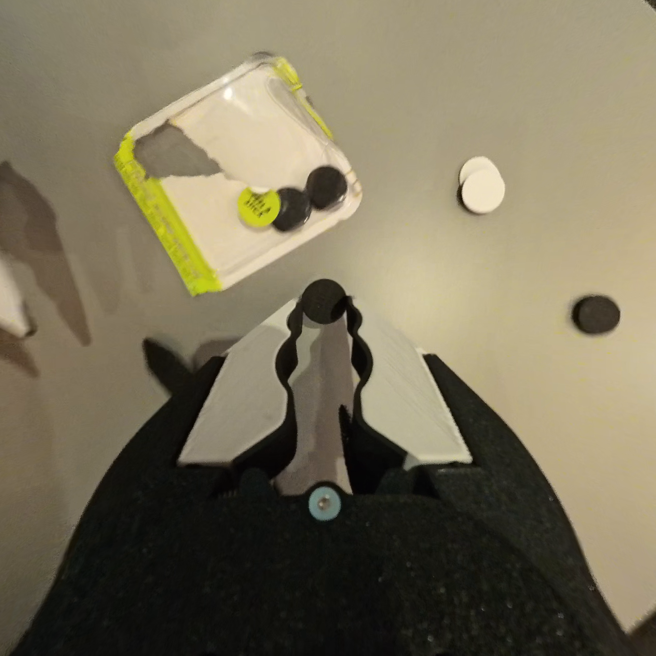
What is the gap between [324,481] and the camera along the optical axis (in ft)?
0.56

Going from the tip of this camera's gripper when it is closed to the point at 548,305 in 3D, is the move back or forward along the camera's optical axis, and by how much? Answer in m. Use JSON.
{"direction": "forward", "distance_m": 0.021}

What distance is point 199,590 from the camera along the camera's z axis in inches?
1.63

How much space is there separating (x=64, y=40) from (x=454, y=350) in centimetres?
32.4

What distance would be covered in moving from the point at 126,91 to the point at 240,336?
17.6 cm

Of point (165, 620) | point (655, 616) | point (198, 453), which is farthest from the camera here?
point (655, 616)

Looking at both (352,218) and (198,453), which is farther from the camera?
(352,218)

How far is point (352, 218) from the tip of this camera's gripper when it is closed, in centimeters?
6.3

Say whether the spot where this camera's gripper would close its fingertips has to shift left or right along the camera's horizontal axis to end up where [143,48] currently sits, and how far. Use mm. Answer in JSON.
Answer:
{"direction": "left", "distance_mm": 120}

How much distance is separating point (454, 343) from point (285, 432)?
0.14 meters

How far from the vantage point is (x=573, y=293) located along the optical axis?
0.17 meters

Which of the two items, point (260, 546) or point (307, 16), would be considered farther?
point (307, 16)

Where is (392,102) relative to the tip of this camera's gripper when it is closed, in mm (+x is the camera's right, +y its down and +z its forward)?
(42, -130, 25)

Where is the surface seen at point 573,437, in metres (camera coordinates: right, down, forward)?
(0.153, 0.068, 0.172)

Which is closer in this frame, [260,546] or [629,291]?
[260,546]

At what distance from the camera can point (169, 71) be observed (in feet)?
0.59

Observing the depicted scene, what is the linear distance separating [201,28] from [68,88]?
0.10m

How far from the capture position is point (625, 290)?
0.17 m

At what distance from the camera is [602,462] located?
0.561 feet

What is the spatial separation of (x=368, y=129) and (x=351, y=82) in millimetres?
32

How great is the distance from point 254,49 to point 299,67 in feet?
0.10

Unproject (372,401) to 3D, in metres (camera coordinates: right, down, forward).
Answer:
(0.013, 0.021, 0.077)

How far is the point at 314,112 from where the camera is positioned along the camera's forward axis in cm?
17.6

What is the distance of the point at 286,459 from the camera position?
7.5 centimetres

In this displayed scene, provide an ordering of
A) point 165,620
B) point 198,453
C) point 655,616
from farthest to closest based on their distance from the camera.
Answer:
point 655,616
point 198,453
point 165,620

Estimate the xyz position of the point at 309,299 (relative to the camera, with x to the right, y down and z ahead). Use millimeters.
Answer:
(-10, -16, 152)

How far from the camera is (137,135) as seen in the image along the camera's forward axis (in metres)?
0.17
